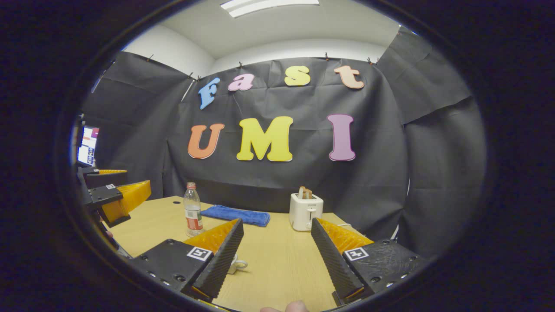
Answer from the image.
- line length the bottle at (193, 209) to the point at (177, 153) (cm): 75.5
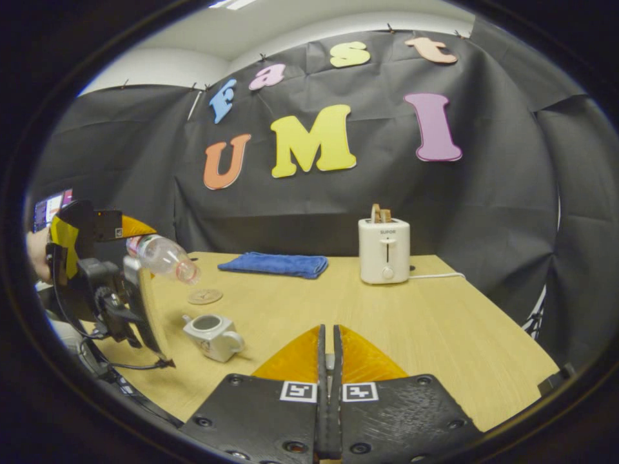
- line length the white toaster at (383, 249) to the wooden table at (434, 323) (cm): 21.7
